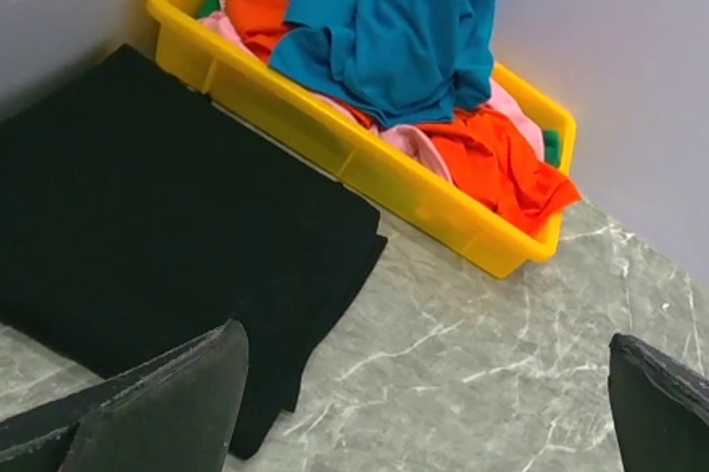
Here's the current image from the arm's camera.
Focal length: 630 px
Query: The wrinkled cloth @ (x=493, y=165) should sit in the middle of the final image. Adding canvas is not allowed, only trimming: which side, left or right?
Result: left
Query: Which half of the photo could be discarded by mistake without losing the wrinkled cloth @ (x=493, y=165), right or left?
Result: left
